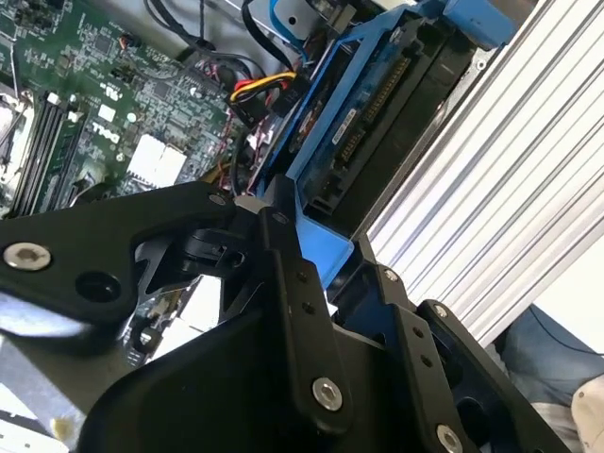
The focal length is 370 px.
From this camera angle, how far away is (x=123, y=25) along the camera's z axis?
0.324 meters

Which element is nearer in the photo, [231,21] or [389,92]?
[389,92]

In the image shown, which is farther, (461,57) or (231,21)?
(231,21)

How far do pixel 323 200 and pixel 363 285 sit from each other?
0.105 ft

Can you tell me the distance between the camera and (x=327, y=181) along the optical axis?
5.02 inches

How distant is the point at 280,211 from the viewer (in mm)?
117

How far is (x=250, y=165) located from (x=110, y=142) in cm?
14.9

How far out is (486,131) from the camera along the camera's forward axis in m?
0.372

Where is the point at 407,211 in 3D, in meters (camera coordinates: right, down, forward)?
(0.116, -0.015, 0.408)

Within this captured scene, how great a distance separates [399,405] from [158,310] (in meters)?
0.393

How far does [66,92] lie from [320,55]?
25.3 centimetres

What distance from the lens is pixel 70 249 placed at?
0.227 ft

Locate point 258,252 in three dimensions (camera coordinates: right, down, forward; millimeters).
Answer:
(-12, 7, 100)

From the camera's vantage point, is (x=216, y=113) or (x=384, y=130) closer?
(x=384, y=130)

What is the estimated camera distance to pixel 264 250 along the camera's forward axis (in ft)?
0.314

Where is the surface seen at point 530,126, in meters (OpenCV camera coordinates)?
(0.230, -0.099, 0.370)

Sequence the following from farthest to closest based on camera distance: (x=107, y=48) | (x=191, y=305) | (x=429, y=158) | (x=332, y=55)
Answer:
(x=429, y=158), (x=107, y=48), (x=191, y=305), (x=332, y=55)

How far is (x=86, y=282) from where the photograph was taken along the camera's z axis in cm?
6.7

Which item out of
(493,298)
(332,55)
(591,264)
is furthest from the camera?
(591,264)

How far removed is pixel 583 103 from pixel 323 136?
0.352 meters

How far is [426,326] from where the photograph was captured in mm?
99

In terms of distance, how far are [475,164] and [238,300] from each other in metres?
0.358

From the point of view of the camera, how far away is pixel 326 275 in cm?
13.2
